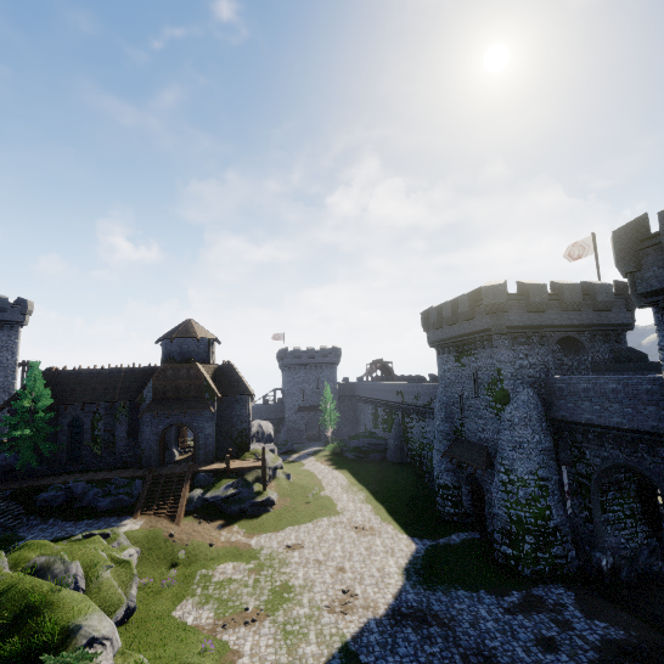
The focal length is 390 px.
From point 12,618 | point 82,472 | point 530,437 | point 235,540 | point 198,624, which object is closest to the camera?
point 12,618

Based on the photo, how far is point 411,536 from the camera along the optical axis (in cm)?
2782

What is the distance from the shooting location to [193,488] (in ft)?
106

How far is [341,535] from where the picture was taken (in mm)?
28200

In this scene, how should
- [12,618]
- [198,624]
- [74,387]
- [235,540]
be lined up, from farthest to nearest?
[74,387] → [235,540] → [198,624] → [12,618]

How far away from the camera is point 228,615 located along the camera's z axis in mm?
19410

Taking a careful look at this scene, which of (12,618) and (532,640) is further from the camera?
(532,640)

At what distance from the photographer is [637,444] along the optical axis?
63.6 feet

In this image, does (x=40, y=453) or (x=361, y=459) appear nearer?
(x=40, y=453)

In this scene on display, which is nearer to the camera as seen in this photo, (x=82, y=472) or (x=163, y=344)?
(x=82, y=472)

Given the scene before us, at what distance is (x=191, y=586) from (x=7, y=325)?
144ft

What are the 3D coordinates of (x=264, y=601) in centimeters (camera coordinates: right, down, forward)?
(-344, 1384, 2050)

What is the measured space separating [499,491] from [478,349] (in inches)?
365

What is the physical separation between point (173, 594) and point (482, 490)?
70.9 feet

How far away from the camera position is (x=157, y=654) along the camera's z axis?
16566 millimetres

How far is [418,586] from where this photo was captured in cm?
2142

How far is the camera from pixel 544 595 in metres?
20.3

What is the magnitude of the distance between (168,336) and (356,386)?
4178cm

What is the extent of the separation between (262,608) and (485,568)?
13031 mm

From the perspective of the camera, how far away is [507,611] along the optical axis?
1915 cm

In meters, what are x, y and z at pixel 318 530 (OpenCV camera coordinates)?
(-1.00, 14.73, 29.31)

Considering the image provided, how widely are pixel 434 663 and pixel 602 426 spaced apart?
46.5 feet

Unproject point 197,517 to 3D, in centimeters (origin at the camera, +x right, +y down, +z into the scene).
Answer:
(-987, 1369, 2937)
